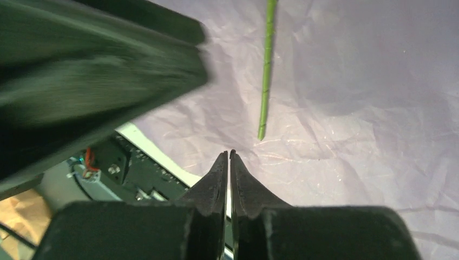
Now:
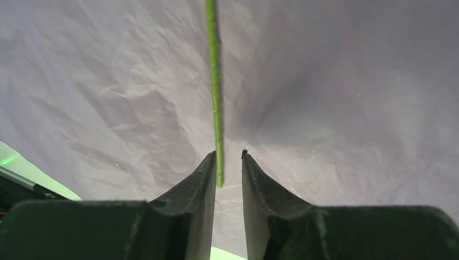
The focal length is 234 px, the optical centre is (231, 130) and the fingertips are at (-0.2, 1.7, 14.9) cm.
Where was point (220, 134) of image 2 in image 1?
[267, 86]
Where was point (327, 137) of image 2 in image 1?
[367, 95]
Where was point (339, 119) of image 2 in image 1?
[382, 76]
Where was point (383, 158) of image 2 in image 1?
[425, 120]
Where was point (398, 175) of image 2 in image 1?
[441, 139]
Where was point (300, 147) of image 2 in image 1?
[340, 103]
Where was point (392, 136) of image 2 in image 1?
[437, 96]
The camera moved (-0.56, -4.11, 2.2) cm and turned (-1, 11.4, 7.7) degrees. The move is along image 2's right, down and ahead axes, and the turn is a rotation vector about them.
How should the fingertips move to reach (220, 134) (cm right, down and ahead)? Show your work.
Match in image 1: (267, 86)
Lens distortion: small
Without the rotation = (267, 86) rotated by (1, -11.4, -7.7) degrees = (214, 81)
Shift in y = 81 - 134 = -53 px
Pixels from centre = 81 - 130 = -49 px
Depth = (focal length * move down - pixels from centre * move ahead) / shift = (234 * (-4.11) - (-49) * 2.2) / (-53) = (-961.74 - (-107.8)) / (-53) = -853.94 / (-53) = 16.1 cm
Right of the camera = (x - centre x) * depth / focal length = (220 - 231) * 16.1 / 234 = -0.8 cm
Down from the camera = (y - centre y) * depth / focal length = (134 - 130) * 16.1 / 234 = 0.3 cm
Offset = (right, down, depth) - fingertips = (-0.8, 0.3, 16.1) - (-0.2, 1.7, 14.9) = (-0.6, -1.4, 1.2) cm
If I closed now, would that point be between the fingertips? no
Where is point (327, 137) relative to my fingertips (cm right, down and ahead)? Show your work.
Match in image 1: (367, 95)
Lens distortion: small
Without the rotation = (367, 95) rotated by (1, -11.4, -7.7) degrees = (305, 80)
Shift in y = 80 - 137 = -57 px
Pixels from centre = 80 - 130 = -50 px
Depth = (focal length * move down - pixels from centre * move ahead) / shift = (234 * (-4.11) - (-50) * 2.2) / (-57) = (-961.74 - (-110)) / (-57) = -851.74 / (-57) = 14.9 cm
Right of the camera = (x - centre x) * depth / focal length = (327 - 231) * 14.9 / 234 = 6.1 cm
Down from the camera = (y - centre y) * depth / focal length = (137 - 130) * 14.9 / 234 = 0.4 cm
Offset = (right, down, depth) - fingertips = (6.1, 0.4, 14.9) - (-0.2, 1.7, 14.9) = (6.3, -1.3, 0.0) cm
If I closed now, would that point be between the fingertips? no
